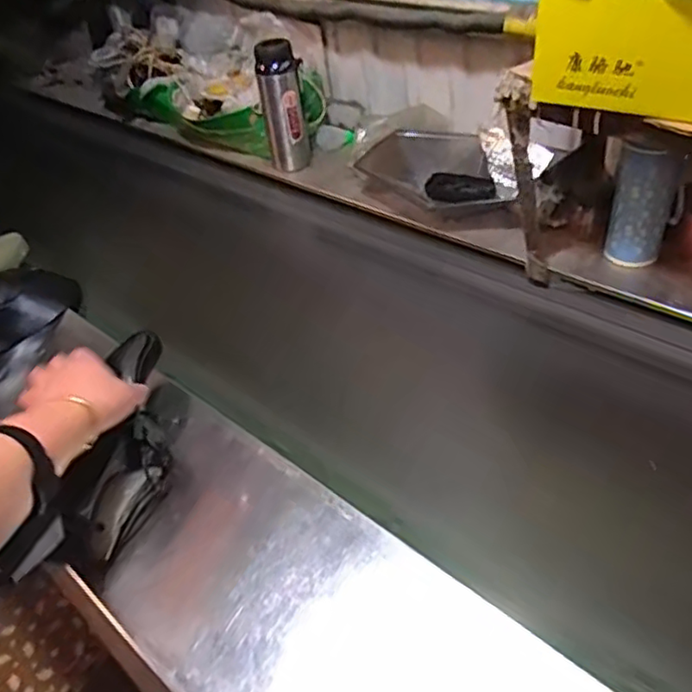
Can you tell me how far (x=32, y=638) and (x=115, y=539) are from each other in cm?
98.6

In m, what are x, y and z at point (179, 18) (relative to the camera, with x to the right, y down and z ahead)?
(-0.395, -0.775, 1.485)

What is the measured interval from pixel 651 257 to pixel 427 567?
0.572m

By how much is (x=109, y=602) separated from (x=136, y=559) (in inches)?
2.01

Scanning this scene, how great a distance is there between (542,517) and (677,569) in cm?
16.6

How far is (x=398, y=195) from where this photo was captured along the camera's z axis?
1.122 metres

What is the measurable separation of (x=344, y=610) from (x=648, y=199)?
24.98 inches

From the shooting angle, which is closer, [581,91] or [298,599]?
[298,599]

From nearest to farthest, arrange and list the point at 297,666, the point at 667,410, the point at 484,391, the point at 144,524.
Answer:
the point at 297,666 < the point at 144,524 < the point at 667,410 < the point at 484,391

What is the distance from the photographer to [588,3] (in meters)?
0.596

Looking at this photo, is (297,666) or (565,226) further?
(565,226)

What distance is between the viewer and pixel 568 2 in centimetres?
60.5

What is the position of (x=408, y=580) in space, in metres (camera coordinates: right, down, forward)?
(0.057, 0.214, 0.574)

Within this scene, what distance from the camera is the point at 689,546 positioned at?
2.484 feet

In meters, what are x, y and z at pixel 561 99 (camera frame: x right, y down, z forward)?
(0.234, -0.268, 0.681)

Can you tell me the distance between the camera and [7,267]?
1.041m

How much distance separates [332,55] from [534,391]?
825 millimetres

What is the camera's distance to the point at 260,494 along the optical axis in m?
0.661

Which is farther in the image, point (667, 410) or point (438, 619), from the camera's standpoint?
point (667, 410)

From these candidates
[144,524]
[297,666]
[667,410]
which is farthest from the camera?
[667,410]

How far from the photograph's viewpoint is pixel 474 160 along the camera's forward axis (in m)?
1.135

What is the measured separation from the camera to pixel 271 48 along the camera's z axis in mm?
1131

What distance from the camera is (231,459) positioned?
70.4 cm
